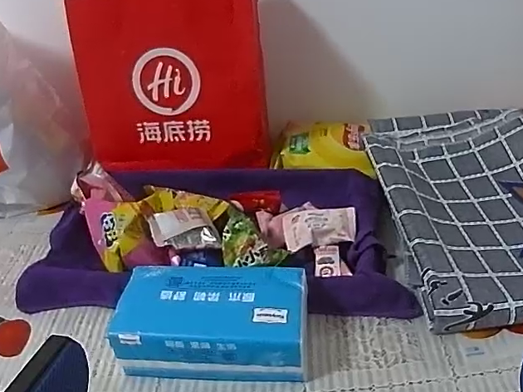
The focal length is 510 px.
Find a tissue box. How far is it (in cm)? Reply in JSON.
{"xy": [181, 320], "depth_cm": 37.9}
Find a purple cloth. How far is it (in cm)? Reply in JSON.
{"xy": [70, 276], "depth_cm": 46.1}
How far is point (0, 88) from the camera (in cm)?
52.3
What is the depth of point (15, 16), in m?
0.633
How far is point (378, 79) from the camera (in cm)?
71.1
